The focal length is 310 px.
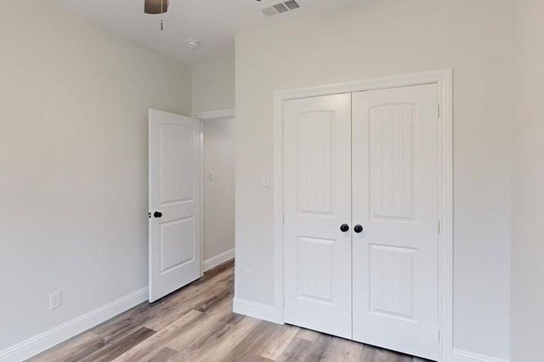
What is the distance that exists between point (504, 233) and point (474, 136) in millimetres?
648

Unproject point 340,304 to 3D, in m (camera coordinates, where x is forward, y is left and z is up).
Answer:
(2.62, -0.55, -1.00)

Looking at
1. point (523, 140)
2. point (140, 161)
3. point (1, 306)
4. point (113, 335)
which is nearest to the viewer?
point (523, 140)

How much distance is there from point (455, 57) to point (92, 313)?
354 centimetres

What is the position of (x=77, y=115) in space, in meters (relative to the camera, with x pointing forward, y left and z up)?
(2.60, 1.67, 0.57)

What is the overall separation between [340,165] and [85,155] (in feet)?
7.17

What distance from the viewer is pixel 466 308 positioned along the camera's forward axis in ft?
7.22

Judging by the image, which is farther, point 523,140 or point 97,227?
point 97,227

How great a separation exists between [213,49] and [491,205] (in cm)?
287

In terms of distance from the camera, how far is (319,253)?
269 cm

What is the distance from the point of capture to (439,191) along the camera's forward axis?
223cm

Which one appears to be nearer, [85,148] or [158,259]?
[85,148]

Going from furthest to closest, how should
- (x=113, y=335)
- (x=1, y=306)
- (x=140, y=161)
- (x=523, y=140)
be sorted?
(x=140, y=161), (x=113, y=335), (x=1, y=306), (x=523, y=140)

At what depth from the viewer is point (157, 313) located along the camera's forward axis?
3035 millimetres

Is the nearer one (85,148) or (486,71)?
(486,71)

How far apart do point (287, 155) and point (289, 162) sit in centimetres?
6

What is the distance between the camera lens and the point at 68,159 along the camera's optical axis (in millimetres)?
2540

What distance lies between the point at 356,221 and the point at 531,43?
4.99 ft

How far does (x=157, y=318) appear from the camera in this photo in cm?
292

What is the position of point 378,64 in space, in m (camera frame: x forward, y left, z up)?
(2.39, -0.81, 0.90)

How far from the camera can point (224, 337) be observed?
2630mm

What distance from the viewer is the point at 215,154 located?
447 centimetres

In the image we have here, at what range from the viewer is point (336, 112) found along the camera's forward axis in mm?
2558
